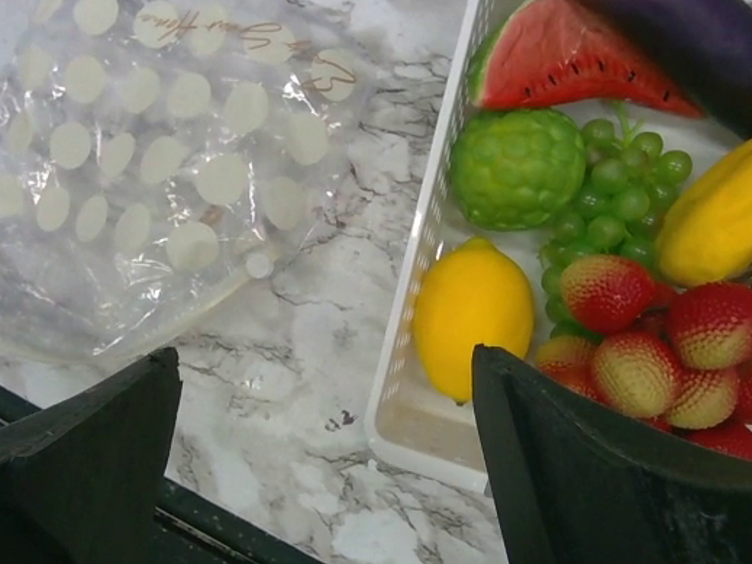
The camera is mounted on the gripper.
The sideways correction needed to align the end effector with the lemon at x=475, y=297 is 72mm right.
Measured left/right from the fingertips, the eggplant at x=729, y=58 sits 194mm right.
The fingertips would draw even with the eggplant after a forward move of 181mm.
In the pointing direction, the distance still to close between the jaws and the lemon at x=475, y=297 is 104mm.
